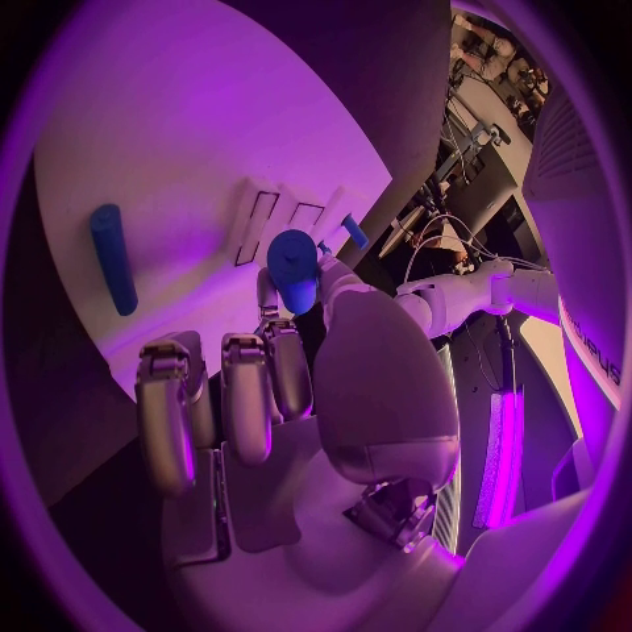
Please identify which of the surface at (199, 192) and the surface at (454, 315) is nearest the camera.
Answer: The surface at (199, 192), I think.
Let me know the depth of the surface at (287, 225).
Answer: Roughly 132 mm.
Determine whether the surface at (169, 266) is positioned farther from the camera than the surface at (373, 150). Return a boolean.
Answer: False
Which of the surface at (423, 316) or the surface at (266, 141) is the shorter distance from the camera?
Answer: The surface at (266, 141) is nearer the lens.
